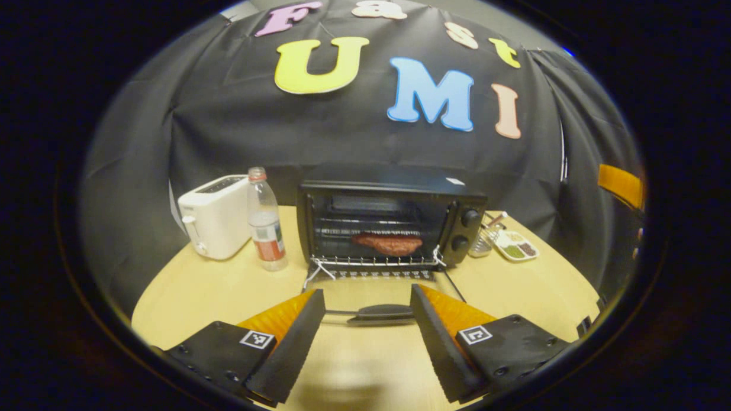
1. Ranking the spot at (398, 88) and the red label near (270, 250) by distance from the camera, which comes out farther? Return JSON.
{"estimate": "spot at (398, 88)"}
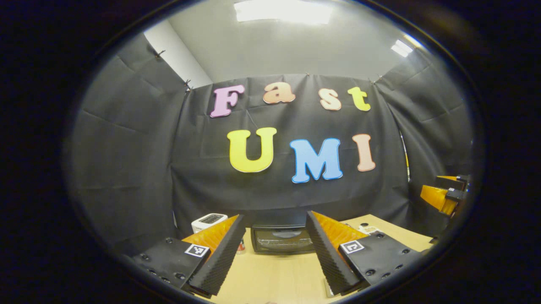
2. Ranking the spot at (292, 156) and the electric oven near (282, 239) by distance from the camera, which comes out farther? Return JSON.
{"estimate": "spot at (292, 156)"}
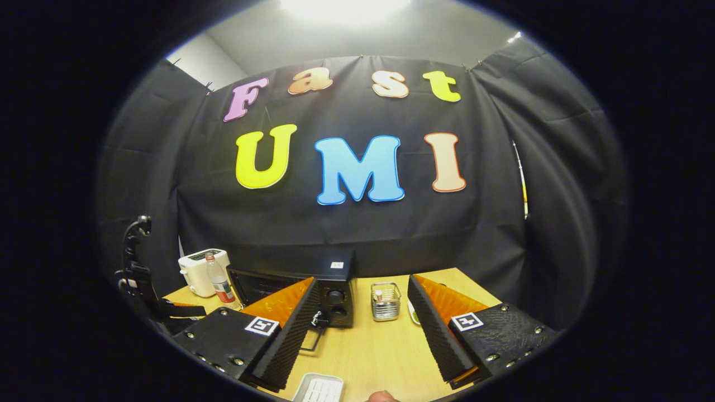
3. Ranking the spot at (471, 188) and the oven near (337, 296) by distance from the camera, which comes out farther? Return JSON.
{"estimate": "spot at (471, 188)"}
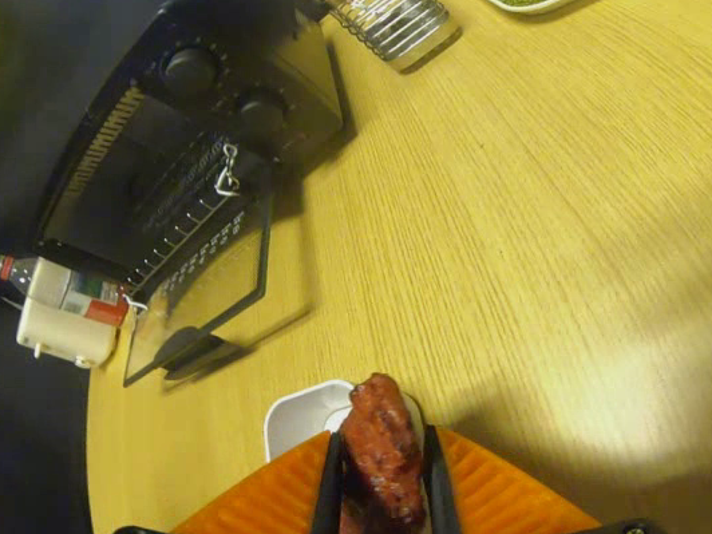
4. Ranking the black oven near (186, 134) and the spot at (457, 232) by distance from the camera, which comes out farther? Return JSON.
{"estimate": "black oven near (186, 134)"}
